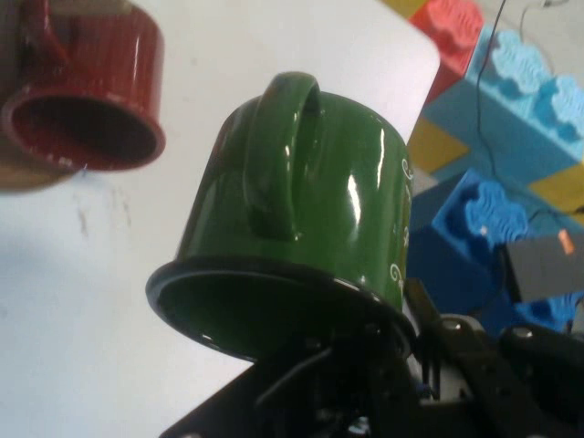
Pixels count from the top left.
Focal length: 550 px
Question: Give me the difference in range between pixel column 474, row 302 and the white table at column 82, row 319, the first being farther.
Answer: 655 mm

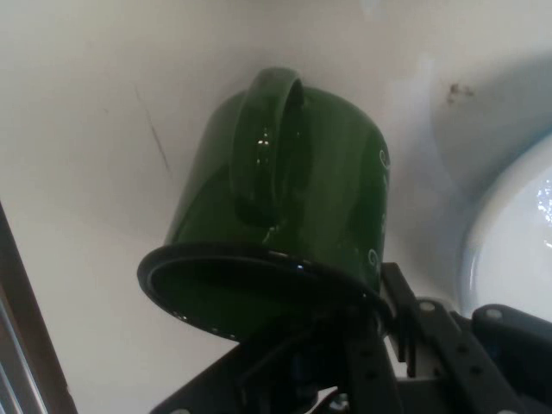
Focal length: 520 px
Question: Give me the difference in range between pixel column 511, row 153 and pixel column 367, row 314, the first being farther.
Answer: 97 mm

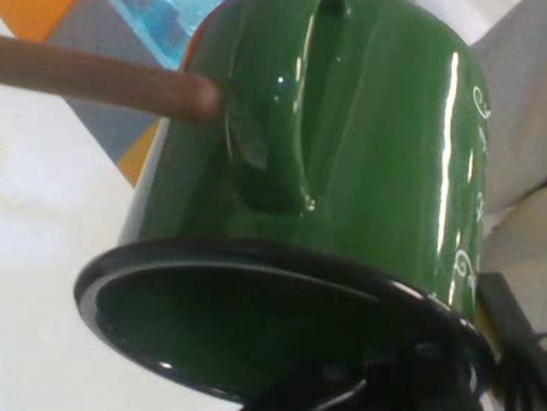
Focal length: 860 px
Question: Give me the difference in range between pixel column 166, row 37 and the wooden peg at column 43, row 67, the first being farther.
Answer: 766 mm

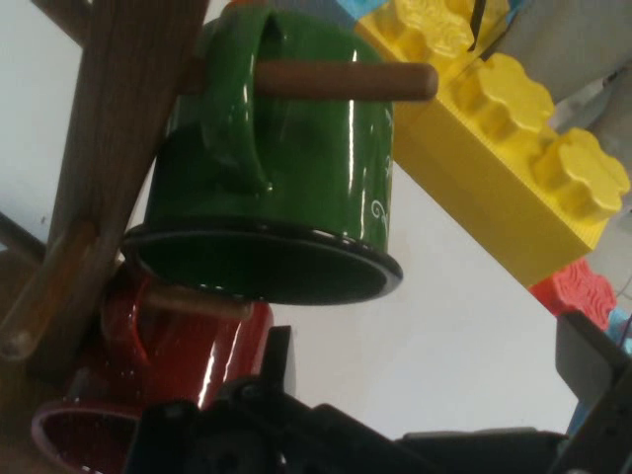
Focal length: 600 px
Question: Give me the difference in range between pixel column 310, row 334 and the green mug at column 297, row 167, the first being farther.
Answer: 284 mm

